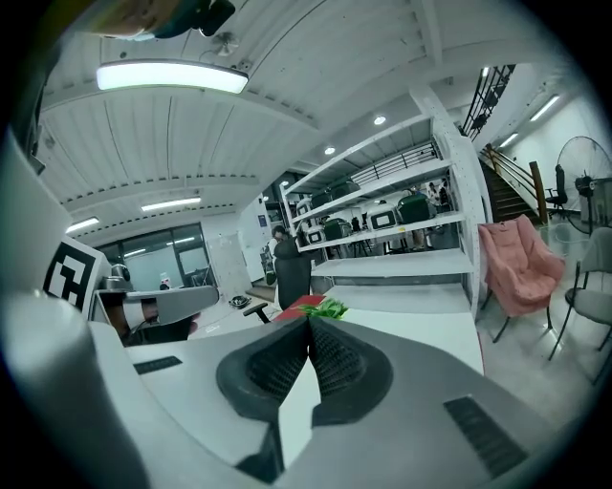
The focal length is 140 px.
depth from camera for the surface at (384, 245)
In cm, please. No need to be exact.
302cm.
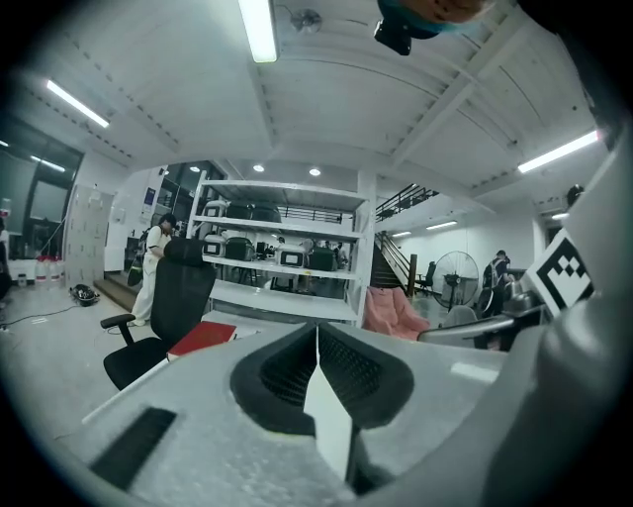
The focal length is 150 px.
depth from camera for the surface at (318, 236)
In cm, please. No need to be exact.
178cm.
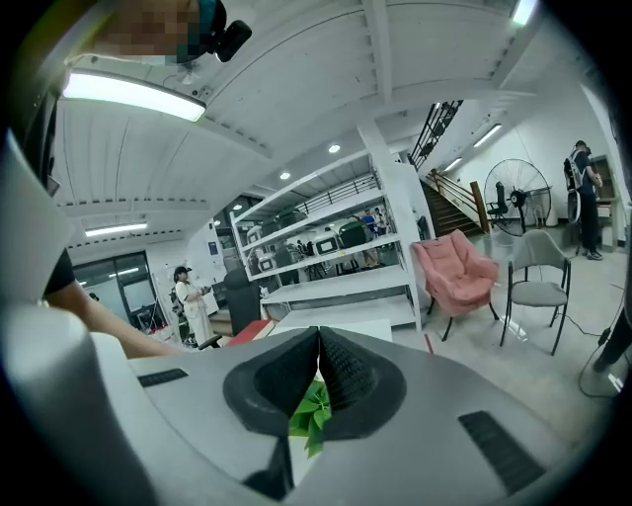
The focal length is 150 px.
depth from camera for the surface at (294, 153)
In cm, please. No need to be exact.
202cm.
